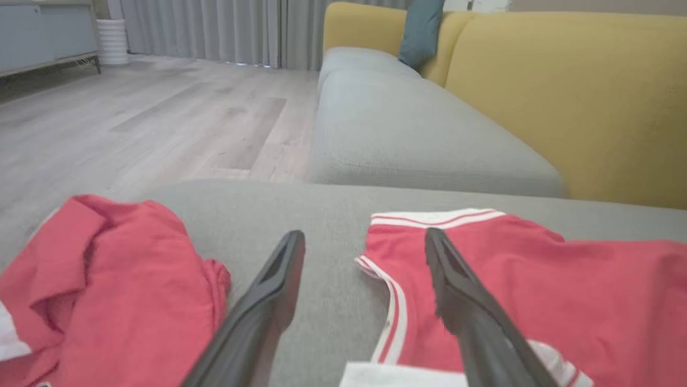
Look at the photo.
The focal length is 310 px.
1. Of the yellow backrest near column 591, row 97 and the garment near column 591, row 299, is the latter farther from the camera? (Y/N)
N.
2. Judging by depth only, is the spot at column 162, row 318 nearer to the viewer than the spot at column 464, row 152? (Y/N)
Y.
3. The spot at column 459, row 182 closer than the spot at column 451, row 374? (Y/N)
N.
